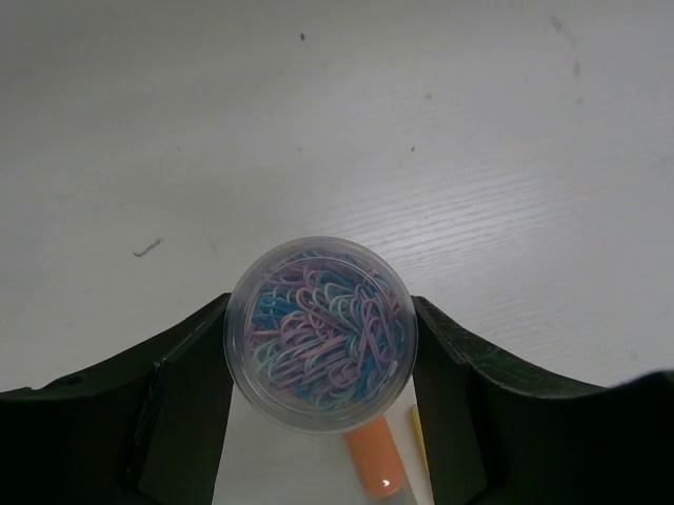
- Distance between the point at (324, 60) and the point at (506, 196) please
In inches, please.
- Around 5.6 inches.
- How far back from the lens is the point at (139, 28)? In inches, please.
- Around 10.7 inches.
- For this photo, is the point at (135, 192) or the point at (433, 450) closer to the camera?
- The point at (433, 450).
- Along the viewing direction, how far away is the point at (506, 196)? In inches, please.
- Around 9.5 inches.
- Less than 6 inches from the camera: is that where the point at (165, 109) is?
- Nope.
